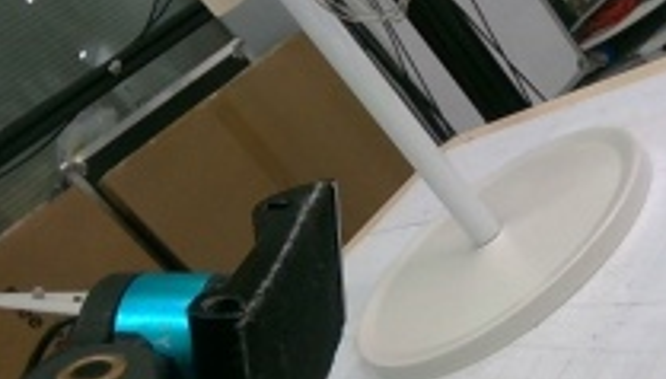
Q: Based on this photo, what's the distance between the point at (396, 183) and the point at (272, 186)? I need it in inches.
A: 16.5 inches
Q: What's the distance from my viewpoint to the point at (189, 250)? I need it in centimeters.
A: 200.4 centimeters
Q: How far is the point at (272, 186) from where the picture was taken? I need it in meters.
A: 2.108 meters
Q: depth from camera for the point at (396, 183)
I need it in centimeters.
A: 228.0 centimeters
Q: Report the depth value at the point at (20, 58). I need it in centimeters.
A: 266.1 centimeters
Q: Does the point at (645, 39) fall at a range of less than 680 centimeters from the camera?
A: yes
